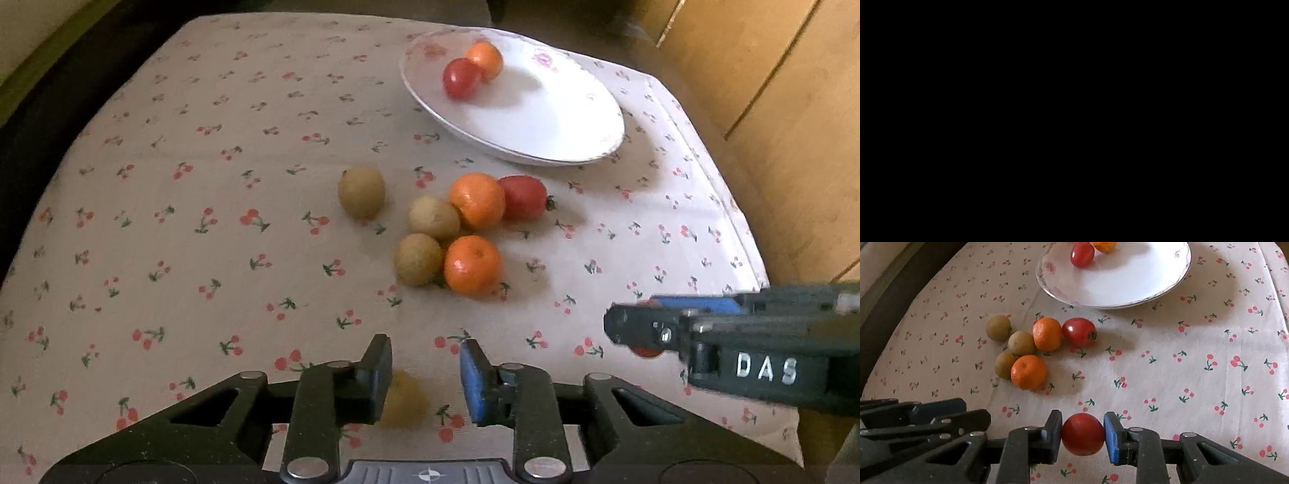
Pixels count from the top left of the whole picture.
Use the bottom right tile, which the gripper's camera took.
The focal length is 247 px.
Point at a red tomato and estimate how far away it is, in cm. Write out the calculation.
Position in the image: (1082, 254)
Edges: (1070, 253), (1094, 256)
Span in pixels = √((1094 - 1070)² + (256 - 253)²) = 24 px
Physical span ≈ 3.0 cm
Depth = focal length · physical span / span in pixels = 247 · 3.0 / 24 = 30.9 cm
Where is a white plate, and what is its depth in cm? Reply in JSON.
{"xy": [1131, 288], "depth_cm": 27.2}
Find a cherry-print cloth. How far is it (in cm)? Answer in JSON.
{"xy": [1227, 361], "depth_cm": 20.7}
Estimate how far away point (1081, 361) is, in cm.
24.5
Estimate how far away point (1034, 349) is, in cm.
25.3
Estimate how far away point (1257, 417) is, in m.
0.173
